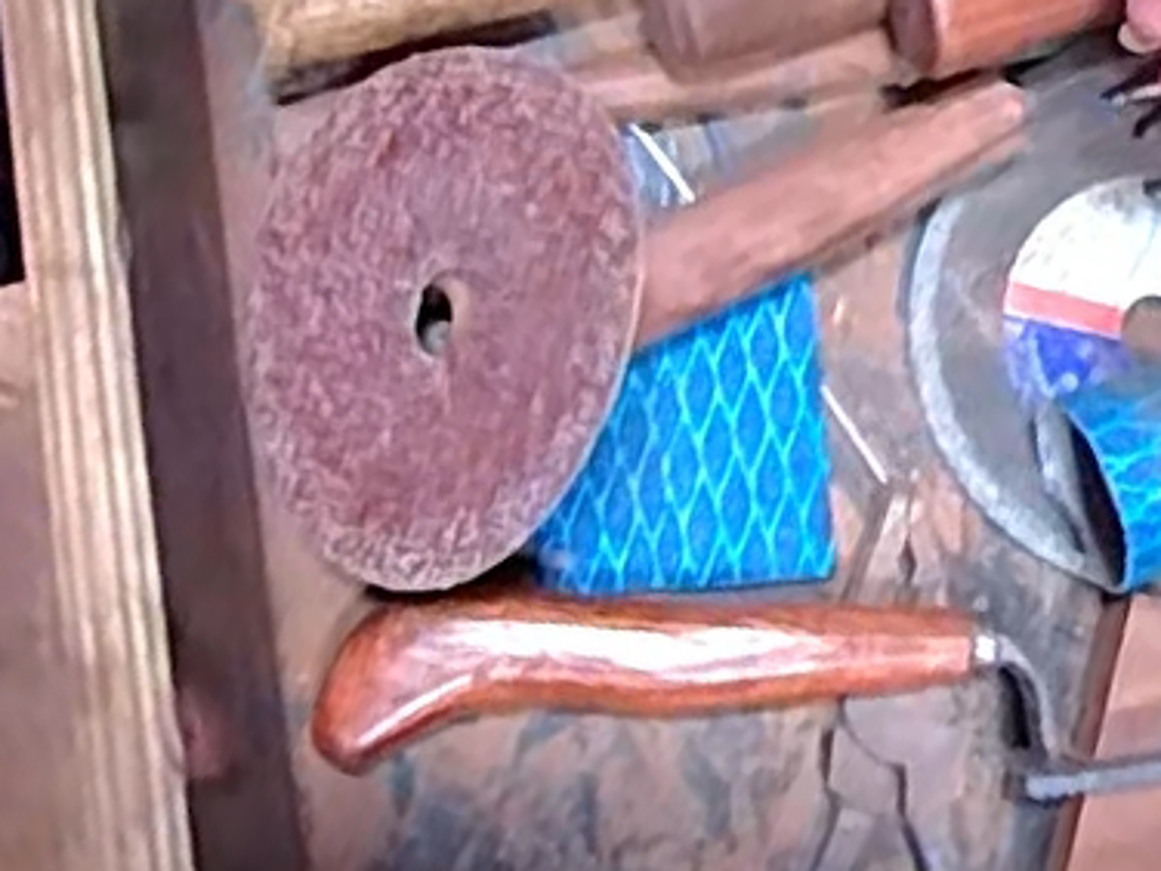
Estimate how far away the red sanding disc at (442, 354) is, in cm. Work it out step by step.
Edge pixels: (442, 52), (442, 592)
Actual size ≈ 9.7 cm
Apparent size = 592 - 52 = 540 px
Focal length ≈ 1730 px
Depth = focal length * actual size / apparent size = 1730 * 9.7 / 540 = 31.1 cm
